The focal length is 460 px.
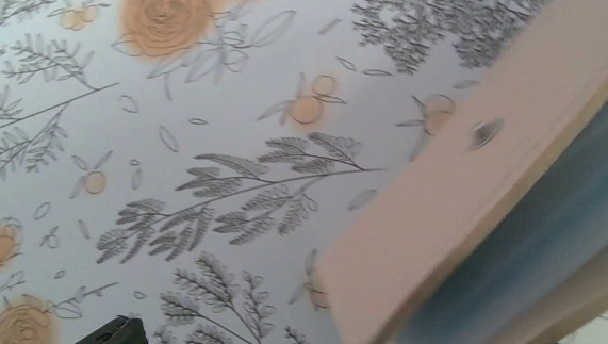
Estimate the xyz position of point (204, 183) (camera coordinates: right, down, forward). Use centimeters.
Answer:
(-3.7, 0.4, 17.1)

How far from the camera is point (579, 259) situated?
7.8 cm

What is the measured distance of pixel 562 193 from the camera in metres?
0.091

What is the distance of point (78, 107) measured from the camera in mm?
193

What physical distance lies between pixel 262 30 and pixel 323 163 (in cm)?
6.0

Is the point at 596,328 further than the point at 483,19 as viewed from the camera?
No

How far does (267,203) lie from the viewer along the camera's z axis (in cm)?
16.4

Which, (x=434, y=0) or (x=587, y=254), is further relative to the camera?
(x=434, y=0)

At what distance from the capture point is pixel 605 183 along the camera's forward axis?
0.086m

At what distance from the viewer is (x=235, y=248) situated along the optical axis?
6.42 inches

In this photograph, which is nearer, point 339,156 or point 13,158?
point 339,156

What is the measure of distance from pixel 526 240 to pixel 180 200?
0.402ft

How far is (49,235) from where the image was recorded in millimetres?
182

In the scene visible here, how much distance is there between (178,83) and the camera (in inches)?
7.23

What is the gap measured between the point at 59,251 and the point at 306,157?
104mm

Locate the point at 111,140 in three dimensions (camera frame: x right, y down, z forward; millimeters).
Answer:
(-77, -13, 185)

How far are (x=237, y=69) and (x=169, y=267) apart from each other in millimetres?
79
